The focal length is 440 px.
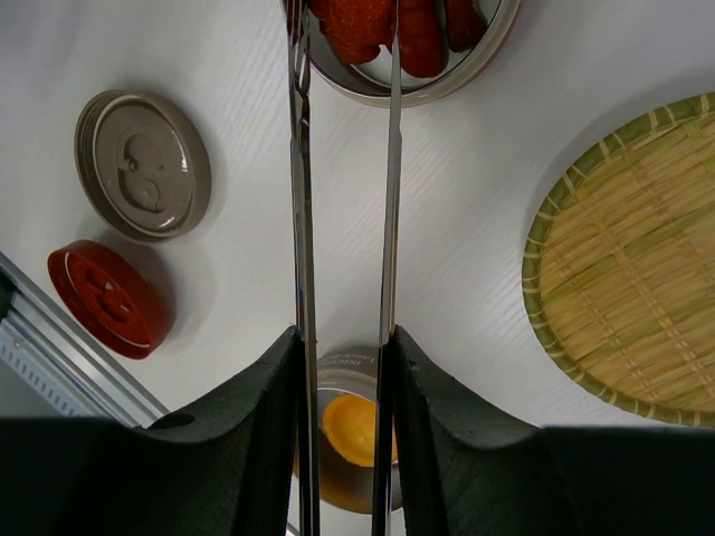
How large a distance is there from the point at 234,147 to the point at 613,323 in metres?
0.268

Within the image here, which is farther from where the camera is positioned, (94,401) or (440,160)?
(94,401)

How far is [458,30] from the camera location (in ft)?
0.696

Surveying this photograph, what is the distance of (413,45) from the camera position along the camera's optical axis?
216 millimetres

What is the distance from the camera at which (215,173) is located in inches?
12.66

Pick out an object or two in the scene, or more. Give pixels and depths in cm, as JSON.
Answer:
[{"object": "red lid", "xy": [110, 297], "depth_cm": 38.8}, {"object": "tan lid", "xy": [142, 164], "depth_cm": 33.9}, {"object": "woven bamboo plate", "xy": [637, 268], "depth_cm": 23.6}]

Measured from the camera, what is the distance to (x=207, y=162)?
31.9 centimetres

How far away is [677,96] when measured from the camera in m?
0.211

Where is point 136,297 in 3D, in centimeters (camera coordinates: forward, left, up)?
(34.6, 17.5, -2.1)

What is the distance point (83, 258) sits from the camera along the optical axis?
0.339m

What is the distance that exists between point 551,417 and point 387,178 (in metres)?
0.195

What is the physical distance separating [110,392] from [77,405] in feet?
0.217

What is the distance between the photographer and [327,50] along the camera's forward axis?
0.225 m

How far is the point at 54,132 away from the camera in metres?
0.364

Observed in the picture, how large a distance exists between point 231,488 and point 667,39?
10.27 inches

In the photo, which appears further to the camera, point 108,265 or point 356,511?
point 108,265

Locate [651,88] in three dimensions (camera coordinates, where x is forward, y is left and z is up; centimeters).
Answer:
(21.3, -14.5, 9.0)

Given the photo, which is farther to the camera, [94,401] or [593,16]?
[94,401]
